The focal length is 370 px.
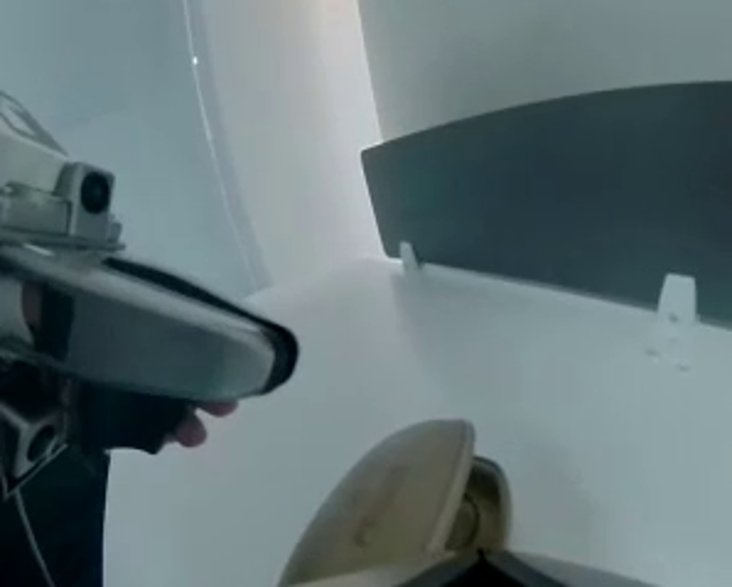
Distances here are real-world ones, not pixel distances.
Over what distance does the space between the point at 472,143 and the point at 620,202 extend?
0.241 metres

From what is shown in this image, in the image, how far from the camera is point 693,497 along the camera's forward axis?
14.0cm

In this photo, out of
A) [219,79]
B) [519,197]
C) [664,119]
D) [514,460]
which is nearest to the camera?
[514,460]

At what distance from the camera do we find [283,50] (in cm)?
94.4

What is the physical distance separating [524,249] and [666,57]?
358mm

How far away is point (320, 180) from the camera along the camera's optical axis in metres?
1.043

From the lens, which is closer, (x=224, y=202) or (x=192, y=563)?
(x=192, y=563)

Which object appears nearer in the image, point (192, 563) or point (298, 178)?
point (192, 563)

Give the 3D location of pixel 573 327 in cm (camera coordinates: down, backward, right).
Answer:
(3.4, -37.0, 23.0)

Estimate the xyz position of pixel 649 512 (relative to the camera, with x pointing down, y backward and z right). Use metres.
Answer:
(0.126, -0.147, 0.159)

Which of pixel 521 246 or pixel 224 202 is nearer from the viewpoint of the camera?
pixel 521 246

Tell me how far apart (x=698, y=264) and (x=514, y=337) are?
21.8cm

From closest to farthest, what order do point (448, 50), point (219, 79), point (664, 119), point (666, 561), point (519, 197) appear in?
point (666, 561) → point (664, 119) → point (519, 197) → point (448, 50) → point (219, 79)

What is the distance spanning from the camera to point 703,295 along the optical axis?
0.919 ft

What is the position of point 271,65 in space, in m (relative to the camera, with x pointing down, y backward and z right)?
(-0.584, -0.944, -0.266)

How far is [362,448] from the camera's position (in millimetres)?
297

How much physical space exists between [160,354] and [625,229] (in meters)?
0.429

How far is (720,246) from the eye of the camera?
0.831 feet

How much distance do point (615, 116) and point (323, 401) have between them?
1.408ft

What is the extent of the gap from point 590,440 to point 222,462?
0.331 metres

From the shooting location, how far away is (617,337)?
325mm

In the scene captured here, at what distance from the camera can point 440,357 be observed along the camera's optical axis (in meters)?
0.398

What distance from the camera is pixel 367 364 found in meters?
0.437
